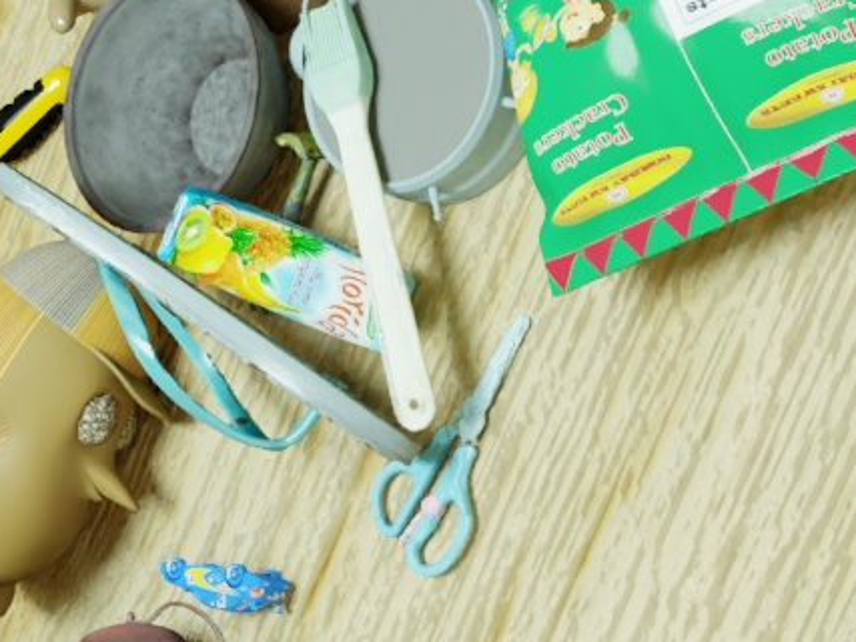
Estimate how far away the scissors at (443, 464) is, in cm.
88.7
